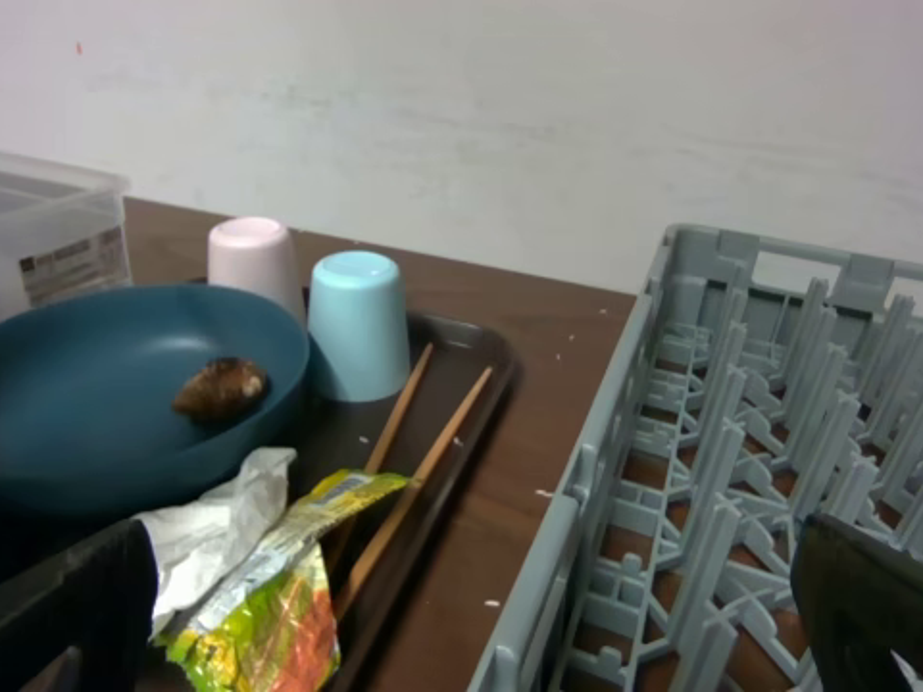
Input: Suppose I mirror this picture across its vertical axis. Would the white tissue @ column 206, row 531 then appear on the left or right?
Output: Right
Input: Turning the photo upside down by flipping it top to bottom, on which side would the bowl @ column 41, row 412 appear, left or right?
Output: Left
